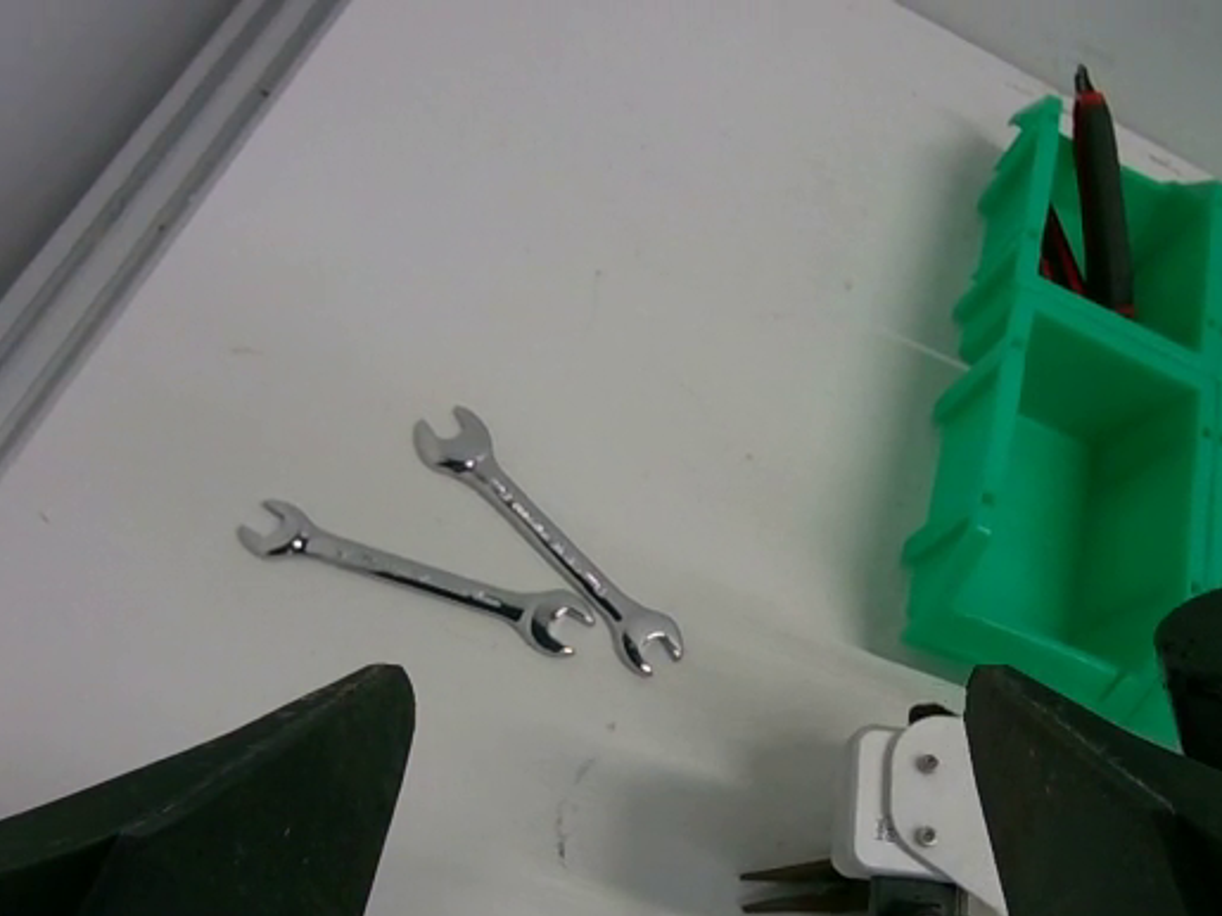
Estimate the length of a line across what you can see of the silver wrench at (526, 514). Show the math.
Physical span: about 12.8 cm
Edge pixels: (452, 440), (653, 641)
Span in the image = sqrt((653 - 452)^2 + (641 - 440)^2) = 284 px
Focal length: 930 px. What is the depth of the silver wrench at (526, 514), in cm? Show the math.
Distance from the camera = focal length * physical span / span in the image = 930 * 12.8 / 284 = 41.9 cm
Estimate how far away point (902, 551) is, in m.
0.46
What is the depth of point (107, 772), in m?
0.34
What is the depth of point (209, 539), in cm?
37.5
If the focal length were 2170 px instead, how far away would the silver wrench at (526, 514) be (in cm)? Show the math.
Distance from the camera = focal length * physical span / span in the image = 2170 * 12.8 / 284 = 97.8 cm
